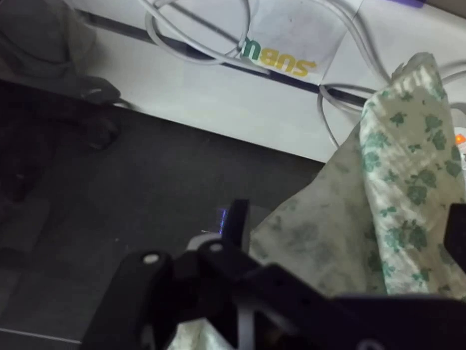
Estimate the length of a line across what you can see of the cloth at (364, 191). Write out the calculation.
Real size ~ 11.6 cm
Edge pixels: (283, 203), (462, 177)
Apparent size = sqrt((462 - 283)**2 + (203 - 177)**2) = 181 px
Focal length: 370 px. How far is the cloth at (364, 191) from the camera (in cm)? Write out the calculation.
Distance from the camera = focal length * real size / apparent size = 370 * 11.6 / 181 = 23.7 cm
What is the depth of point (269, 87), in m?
0.56
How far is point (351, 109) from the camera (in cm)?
55.6
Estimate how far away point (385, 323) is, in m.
0.09
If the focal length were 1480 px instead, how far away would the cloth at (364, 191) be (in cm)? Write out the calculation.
Distance from the camera = focal length * real size / apparent size = 1480 * 11.6 / 181 = 94.9 cm
